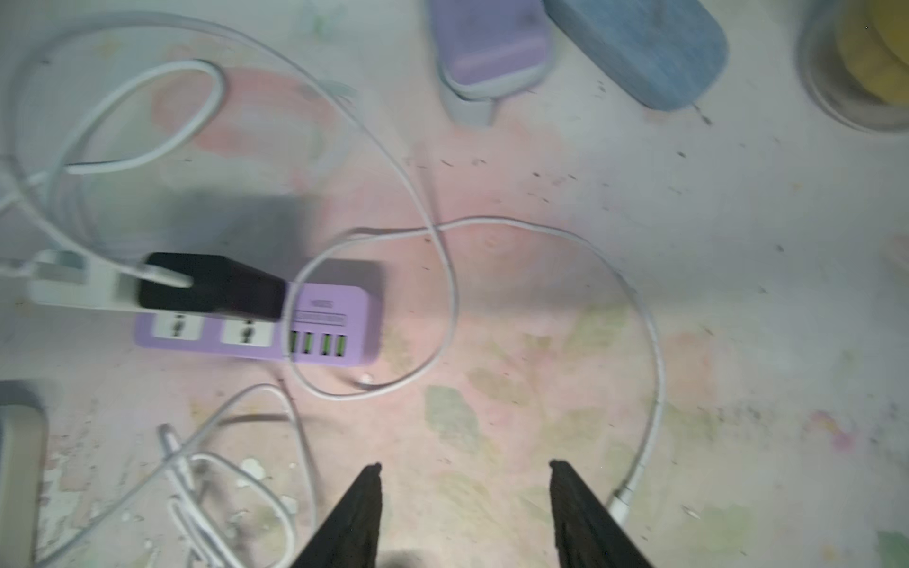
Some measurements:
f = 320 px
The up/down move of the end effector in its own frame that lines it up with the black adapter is 1.4 cm up.
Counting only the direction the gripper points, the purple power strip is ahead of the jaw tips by 12.0 cm.
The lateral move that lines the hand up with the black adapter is 11.9 cm to the left.
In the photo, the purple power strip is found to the left of the gripper.
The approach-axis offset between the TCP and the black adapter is 8.7 cm.
